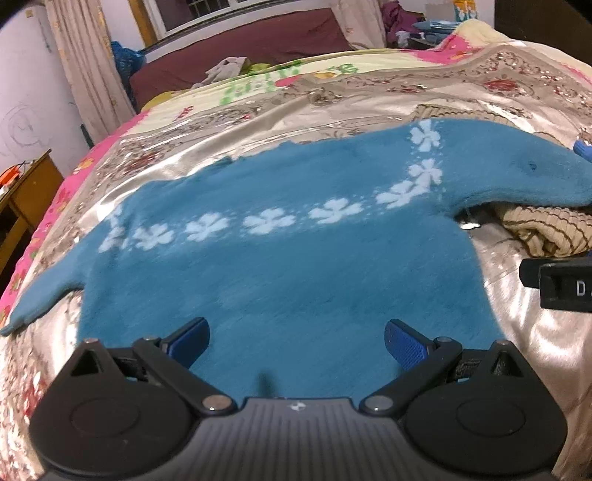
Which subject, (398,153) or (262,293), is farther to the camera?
(398,153)

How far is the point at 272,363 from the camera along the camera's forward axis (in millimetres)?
196

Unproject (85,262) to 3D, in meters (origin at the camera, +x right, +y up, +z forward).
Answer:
(-0.299, -0.008, 0.302)

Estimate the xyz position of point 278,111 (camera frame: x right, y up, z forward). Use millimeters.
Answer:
(-40, 300, 511)

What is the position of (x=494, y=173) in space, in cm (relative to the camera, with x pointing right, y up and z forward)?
(21.3, 9.0, 23.3)

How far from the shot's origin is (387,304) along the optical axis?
0.681ft

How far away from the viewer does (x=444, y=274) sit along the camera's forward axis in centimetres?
20.6

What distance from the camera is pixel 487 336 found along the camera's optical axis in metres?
0.167

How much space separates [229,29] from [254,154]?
1.810 m

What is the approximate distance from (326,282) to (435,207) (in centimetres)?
13.4

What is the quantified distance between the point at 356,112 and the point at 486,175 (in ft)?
1.091

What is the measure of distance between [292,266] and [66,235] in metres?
0.486

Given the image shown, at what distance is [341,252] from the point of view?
247mm

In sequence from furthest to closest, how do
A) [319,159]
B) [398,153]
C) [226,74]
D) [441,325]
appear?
1. [226,74]
2. [319,159]
3. [398,153]
4. [441,325]

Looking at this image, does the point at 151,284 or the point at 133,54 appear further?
the point at 133,54

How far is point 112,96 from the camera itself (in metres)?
1.444

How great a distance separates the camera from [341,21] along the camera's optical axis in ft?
4.287

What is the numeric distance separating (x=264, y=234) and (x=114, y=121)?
2.114m

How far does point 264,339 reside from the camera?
0.689 ft

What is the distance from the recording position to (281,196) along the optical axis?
32.3 cm

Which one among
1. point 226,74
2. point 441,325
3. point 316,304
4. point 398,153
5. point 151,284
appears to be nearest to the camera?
point 441,325

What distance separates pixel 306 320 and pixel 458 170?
0.743 feet
